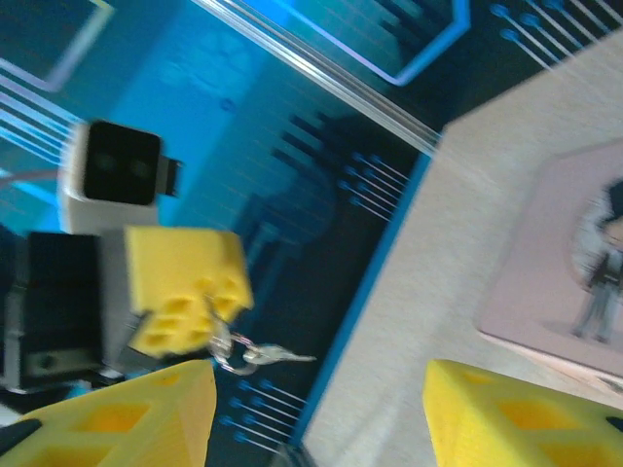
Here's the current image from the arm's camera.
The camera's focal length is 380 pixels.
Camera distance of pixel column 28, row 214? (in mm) 669 millimeters
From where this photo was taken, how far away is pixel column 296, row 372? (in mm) 784 millimeters
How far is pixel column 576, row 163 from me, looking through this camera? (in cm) 31.6 centimeters
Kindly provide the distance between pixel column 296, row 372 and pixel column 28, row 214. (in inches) 22.8 inches
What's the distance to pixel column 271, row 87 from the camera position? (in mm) 811 millimeters
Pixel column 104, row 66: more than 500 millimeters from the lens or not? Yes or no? yes
